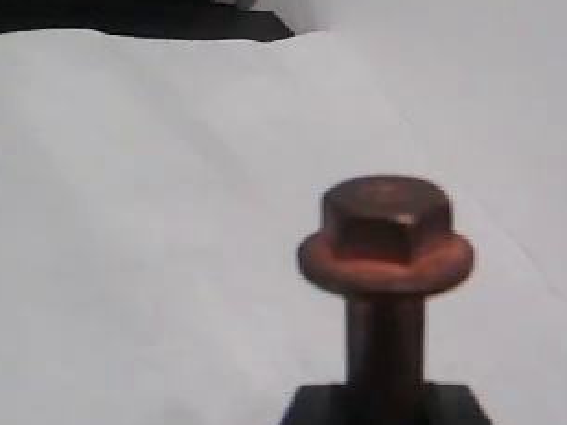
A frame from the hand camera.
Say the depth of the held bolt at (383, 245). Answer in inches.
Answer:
3.8
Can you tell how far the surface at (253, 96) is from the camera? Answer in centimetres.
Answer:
68.2
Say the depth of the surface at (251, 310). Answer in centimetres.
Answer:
50.3
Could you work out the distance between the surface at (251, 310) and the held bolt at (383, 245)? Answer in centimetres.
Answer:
41.1
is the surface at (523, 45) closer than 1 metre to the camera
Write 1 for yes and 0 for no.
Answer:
1
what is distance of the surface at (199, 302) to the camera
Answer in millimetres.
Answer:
484
